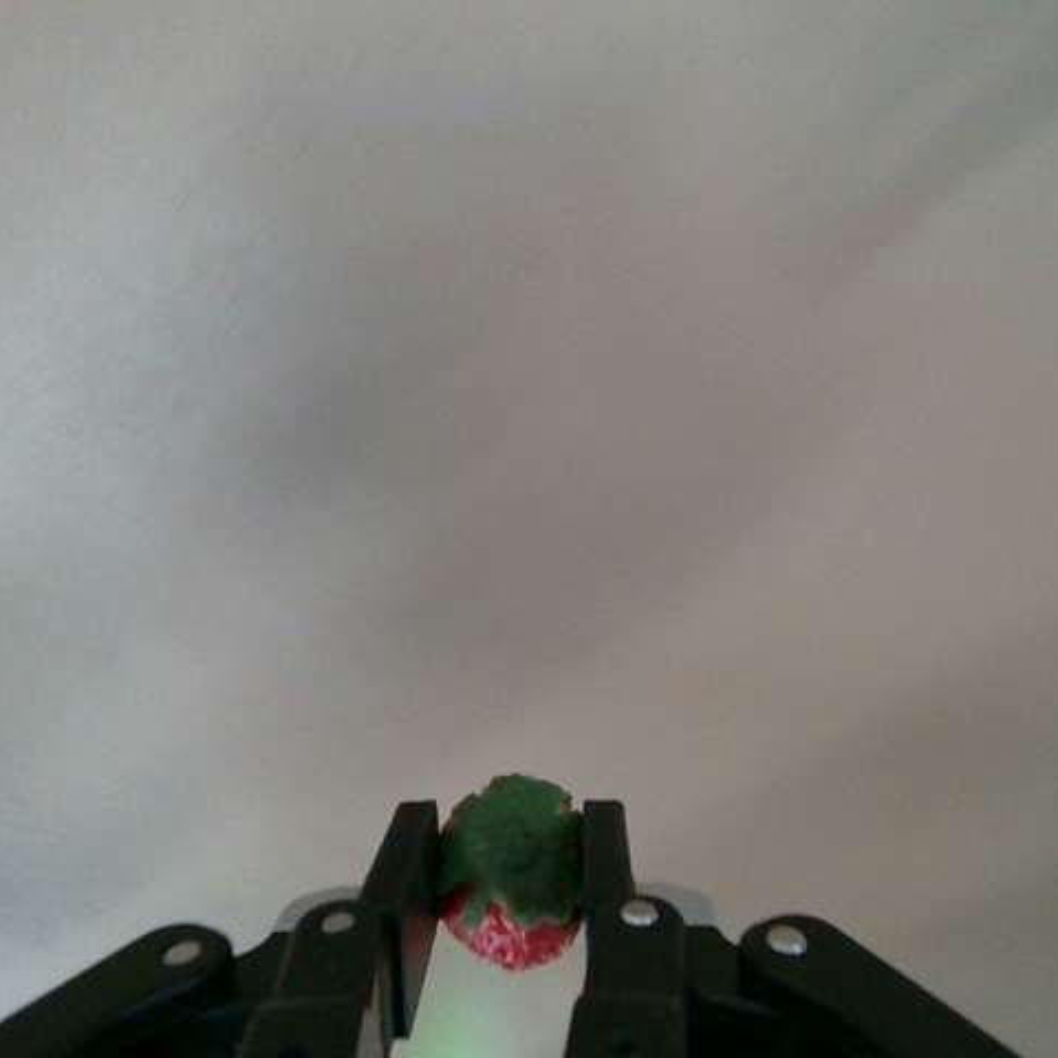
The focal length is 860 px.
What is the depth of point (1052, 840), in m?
0.489
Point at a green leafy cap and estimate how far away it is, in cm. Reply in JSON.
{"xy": [510, 873], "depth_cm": 14.6}
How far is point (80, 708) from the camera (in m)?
0.424
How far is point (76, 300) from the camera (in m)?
0.304
